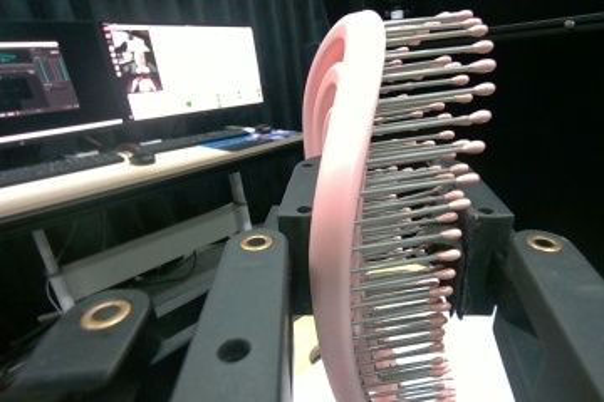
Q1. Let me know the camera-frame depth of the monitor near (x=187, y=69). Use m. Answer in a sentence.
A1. From the lens, the monitor near (x=187, y=69) is about 1.466 metres away.

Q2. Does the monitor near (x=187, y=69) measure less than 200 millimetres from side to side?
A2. Nope

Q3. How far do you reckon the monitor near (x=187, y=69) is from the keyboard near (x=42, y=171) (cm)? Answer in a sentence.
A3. From the monitor near (x=187, y=69) to the keyboard near (x=42, y=171) it is 63.9 centimetres.

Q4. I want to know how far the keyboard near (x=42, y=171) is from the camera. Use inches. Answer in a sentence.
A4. From the lens, the keyboard near (x=42, y=171) is about 42.8 inches away.

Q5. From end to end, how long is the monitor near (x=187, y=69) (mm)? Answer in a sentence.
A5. At full length, the monitor near (x=187, y=69) measures close to 584 millimetres.

